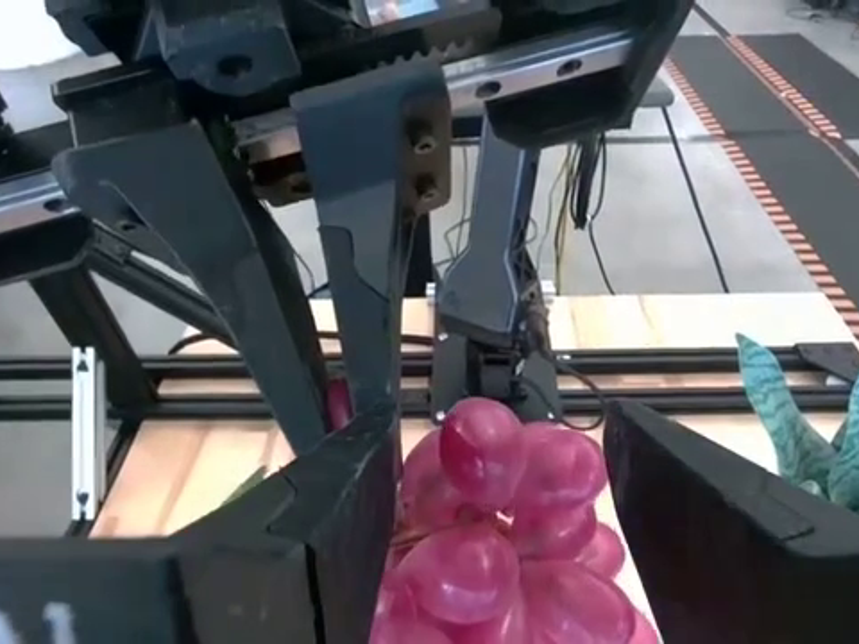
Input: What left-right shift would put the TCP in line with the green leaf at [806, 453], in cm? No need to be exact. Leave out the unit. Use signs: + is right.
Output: 21
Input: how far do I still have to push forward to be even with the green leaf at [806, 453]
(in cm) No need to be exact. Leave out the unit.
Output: 21
